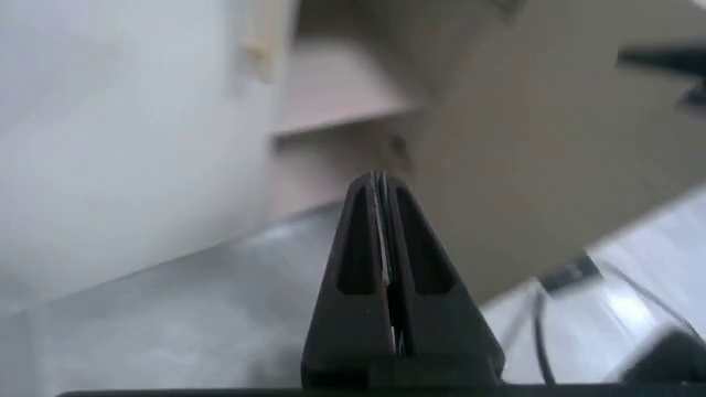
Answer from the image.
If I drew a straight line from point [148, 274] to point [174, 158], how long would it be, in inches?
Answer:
Roughly 16.3 in
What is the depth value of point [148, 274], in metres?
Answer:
Roughly 0.774 m
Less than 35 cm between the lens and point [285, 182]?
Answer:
No
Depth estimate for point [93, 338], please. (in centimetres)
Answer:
Roughly 68.5 cm
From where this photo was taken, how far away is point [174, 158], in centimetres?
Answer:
Roughly 48.1 cm
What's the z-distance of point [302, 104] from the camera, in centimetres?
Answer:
Roughly 61.8 cm
